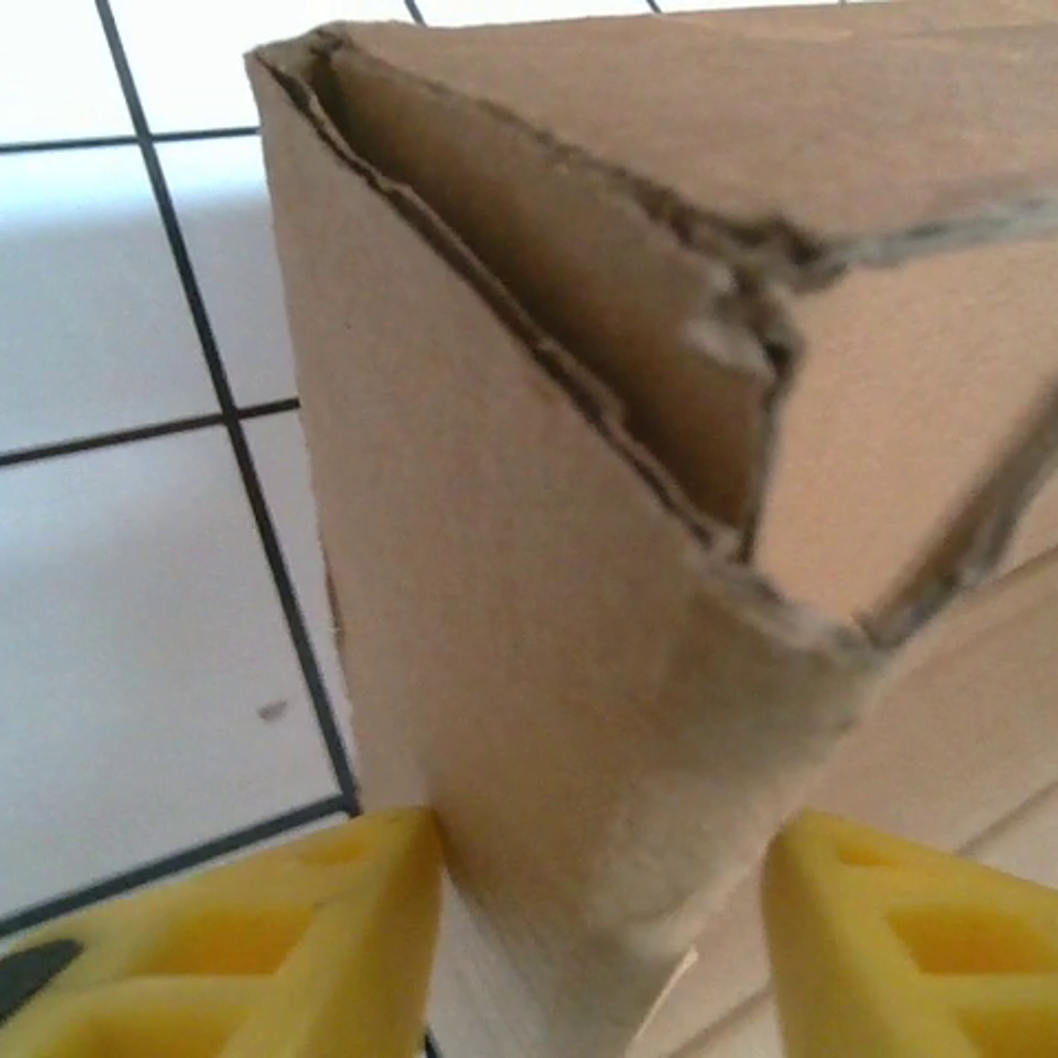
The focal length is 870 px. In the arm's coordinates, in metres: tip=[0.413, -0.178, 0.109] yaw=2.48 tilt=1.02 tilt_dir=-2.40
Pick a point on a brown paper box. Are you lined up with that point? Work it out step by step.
Brown paper box: pixel (710, 329)
Going straight down, the gripper lands at: (599, 851)
Offset right in the picture ≈ -0.010 m (measured parallel to the ground, though from here the point appears right of the landing spot)
Offset up in the picture ≈ 0.018 m
Picture right, in the arm's axes = (cos(yaw), sin(yaw)) = (cos(2.48), sin(2.48)) = (-0.789, 0.614)
Picture up, in the arm's axes = (-sin(yaw), cos(yaw)) = (-0.614, -0.789)
Move = offset right × picture right + offset up × picture up = -0.010 × (-0.789, 0.614) + 0.018 × (-0.614, -0.789) = (-0.003, -0.020) m
New position = tip + move = (0.413, -0.178) + (-0.003, -0.020) = (0.410, -0.198) m
Length of the move = √((-0.003)² + (-0.020)²) = 0.02022 m
Lined up (within 0.02 m)? 0.02022 ≥ 0.02, so no
